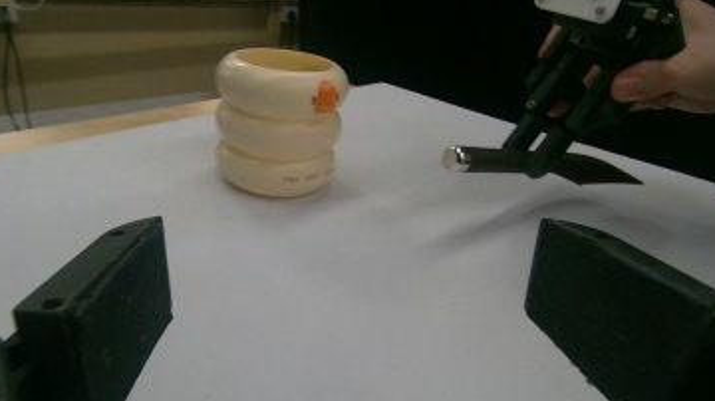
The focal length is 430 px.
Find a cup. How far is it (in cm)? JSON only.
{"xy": [281, 86], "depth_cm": 29.9}
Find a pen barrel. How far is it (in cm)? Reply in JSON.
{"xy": [465, 157], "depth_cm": 29.5}
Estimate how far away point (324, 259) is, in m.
0.285
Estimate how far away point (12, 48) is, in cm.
124.4
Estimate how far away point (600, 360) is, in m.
0.082
